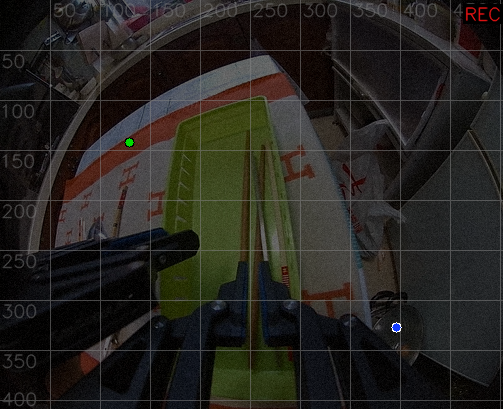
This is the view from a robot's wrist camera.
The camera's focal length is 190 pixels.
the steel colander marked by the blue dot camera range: 35.5 cm
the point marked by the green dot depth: 31.4 cm
